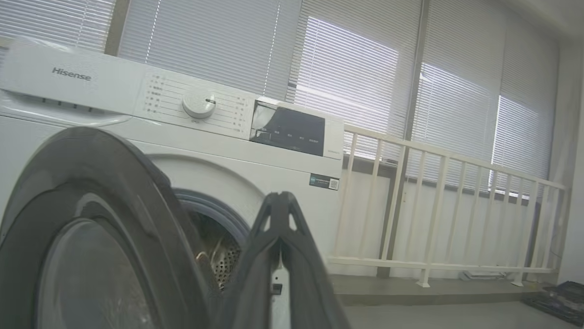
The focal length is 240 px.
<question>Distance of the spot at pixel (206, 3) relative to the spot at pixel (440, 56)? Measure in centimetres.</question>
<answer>147.9</answer>
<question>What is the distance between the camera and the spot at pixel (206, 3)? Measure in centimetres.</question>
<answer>114.1</answer>
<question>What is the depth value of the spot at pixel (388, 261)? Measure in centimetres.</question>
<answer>143.0</answer>
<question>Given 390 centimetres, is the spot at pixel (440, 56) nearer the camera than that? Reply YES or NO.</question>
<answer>YES</answer>
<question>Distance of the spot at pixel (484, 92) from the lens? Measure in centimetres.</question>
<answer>170.6</answer>
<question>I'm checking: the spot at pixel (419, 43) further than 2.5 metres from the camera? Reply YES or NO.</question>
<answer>NO</answer>
